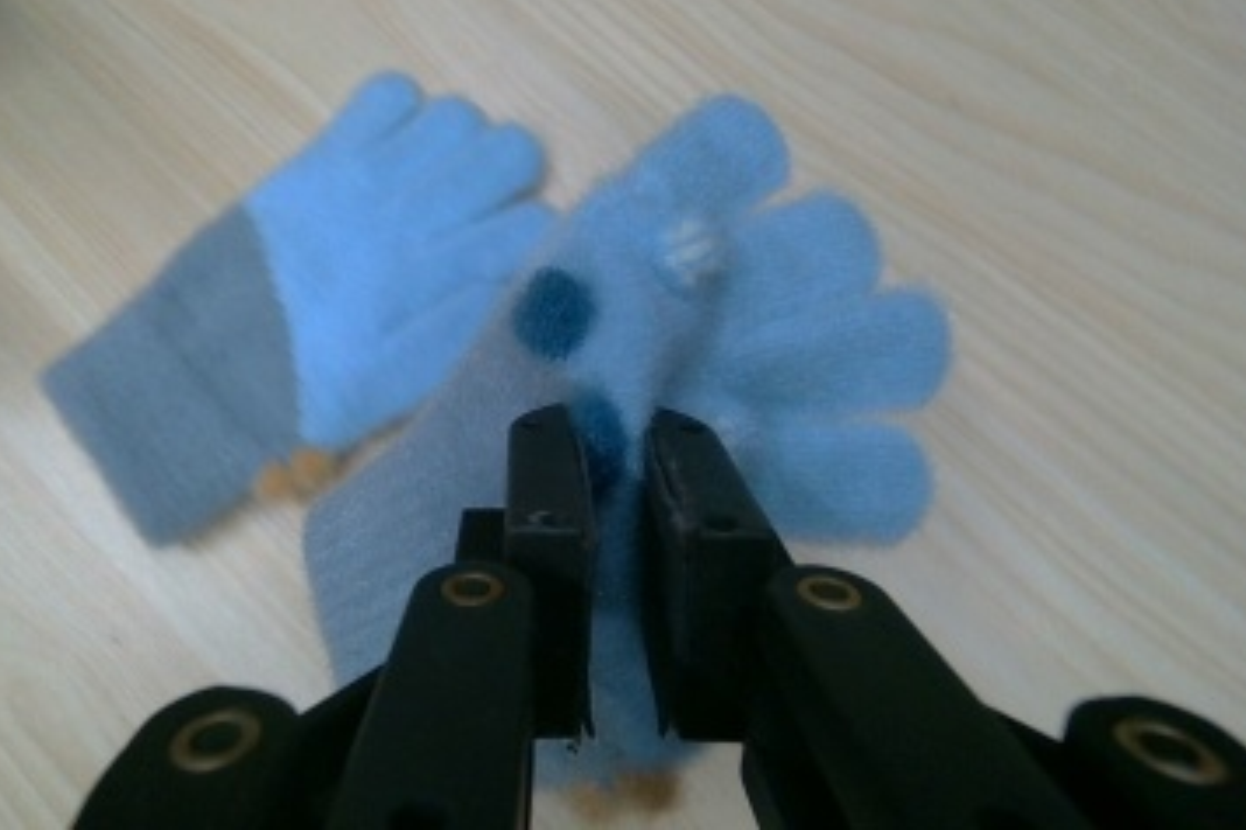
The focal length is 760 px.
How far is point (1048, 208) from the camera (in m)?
0.20
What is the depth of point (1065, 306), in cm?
19.8
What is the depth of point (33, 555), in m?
0.19
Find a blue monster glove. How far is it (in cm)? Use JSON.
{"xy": [302, 320], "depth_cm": 18.9}
